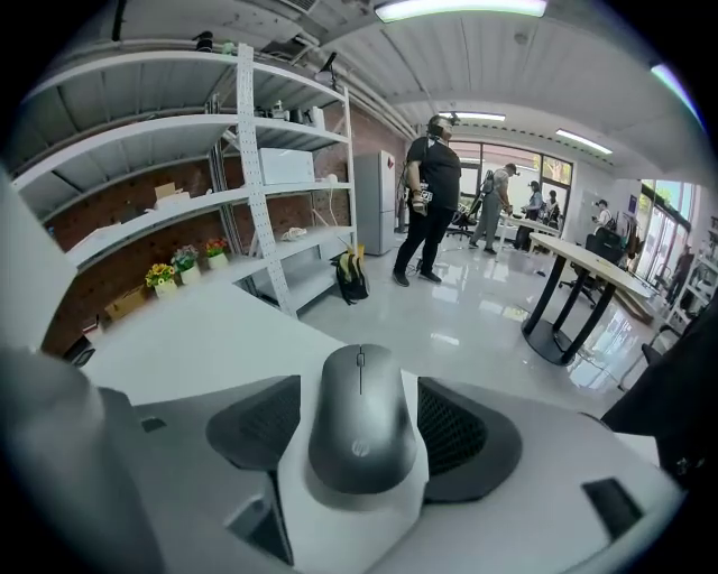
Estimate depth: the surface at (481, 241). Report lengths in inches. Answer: I'd say 136.3 inches.
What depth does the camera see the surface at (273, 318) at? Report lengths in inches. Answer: The depth is 9.2 inches.
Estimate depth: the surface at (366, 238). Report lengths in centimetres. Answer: Somewhere near 255.0 centimetres.
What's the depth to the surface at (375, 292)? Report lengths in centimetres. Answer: Around 174.8 centimetres.
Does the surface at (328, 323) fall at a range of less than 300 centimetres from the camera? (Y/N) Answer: Y
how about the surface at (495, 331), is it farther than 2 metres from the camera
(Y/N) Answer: N
